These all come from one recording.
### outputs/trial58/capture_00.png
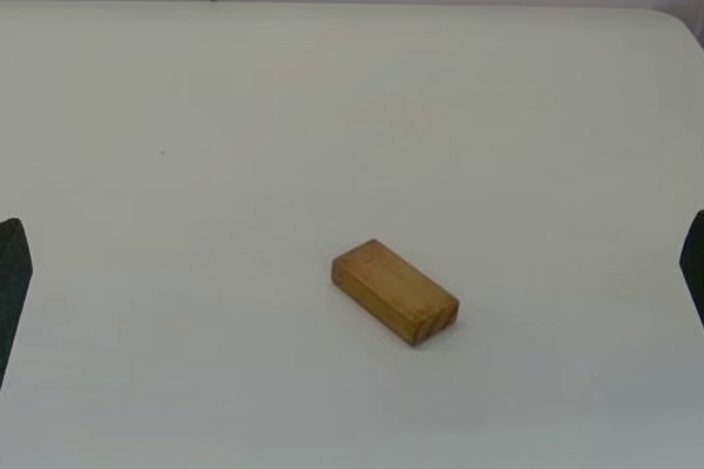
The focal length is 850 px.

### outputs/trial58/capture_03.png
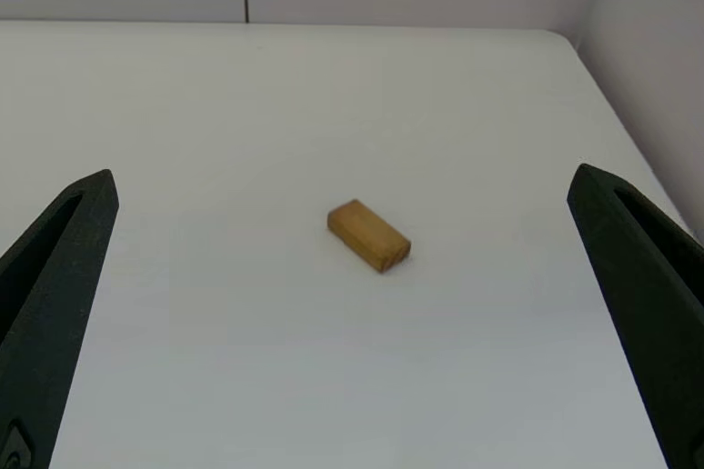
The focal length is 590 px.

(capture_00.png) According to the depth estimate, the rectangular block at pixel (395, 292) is 15.5 in from the camera.
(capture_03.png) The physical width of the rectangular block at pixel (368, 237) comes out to 1.3 in.
